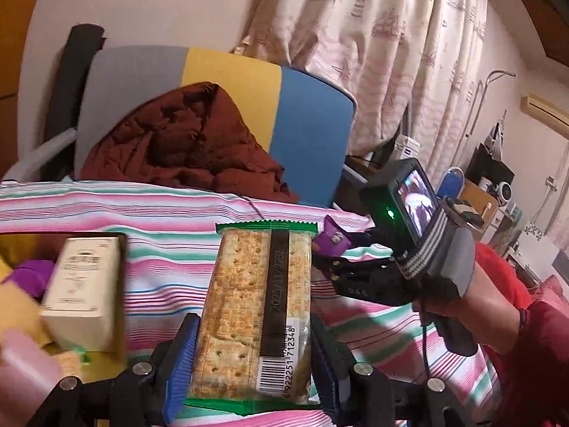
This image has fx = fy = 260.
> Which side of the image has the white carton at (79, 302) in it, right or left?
left
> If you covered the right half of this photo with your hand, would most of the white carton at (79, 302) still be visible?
yes
